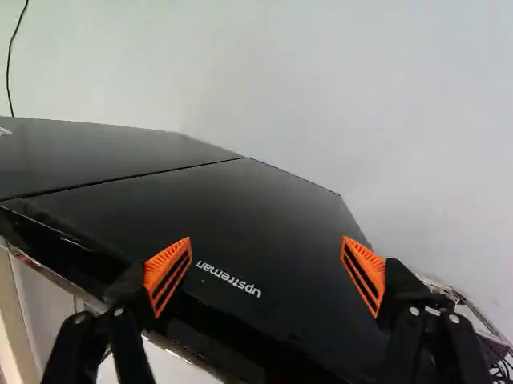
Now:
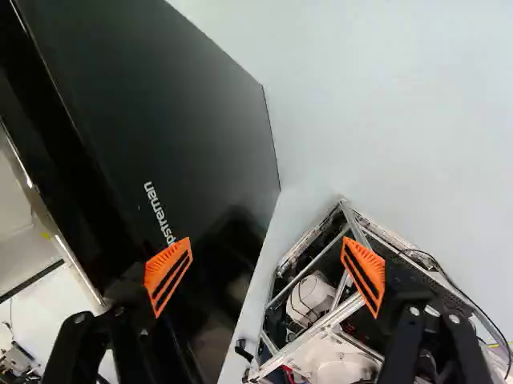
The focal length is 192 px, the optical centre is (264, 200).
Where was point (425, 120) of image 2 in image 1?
[405, 161]
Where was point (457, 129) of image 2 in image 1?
[439, 163]
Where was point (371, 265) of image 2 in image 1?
on the gripper
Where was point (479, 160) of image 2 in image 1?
[474, 186]
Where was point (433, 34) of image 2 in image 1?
[389, 90]
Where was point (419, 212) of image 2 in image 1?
[429, 245]
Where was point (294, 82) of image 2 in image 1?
[278, 152]
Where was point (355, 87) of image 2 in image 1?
[331, 147]
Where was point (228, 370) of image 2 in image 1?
out of view
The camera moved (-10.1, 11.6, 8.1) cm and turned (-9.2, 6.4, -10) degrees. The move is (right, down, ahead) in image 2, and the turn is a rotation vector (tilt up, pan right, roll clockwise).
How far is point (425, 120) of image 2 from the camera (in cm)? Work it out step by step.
Match in image 1: (405, 161)
Lens distortion: small
Corrected for the turn = (405, 161) rotated by (9.2, -6.4, 10) degrees = (385, 155)
Shift in x = 385 - 425 = -40 px
Pixels from centre = 385 - 264 = 121 px
Depth = (focal length × move right - pixels from centre × move ahead) / shift = (192 × (-10.1) - 121 × 8.1) / (-40) = (-1939.2 - 980.1) / (-40) = -2919.3 / (-40) = 73.0 cm
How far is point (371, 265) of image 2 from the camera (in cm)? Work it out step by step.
Match in image 1: it moves with the camera, so can't triangulate
Depth ≈ 13.4 cm
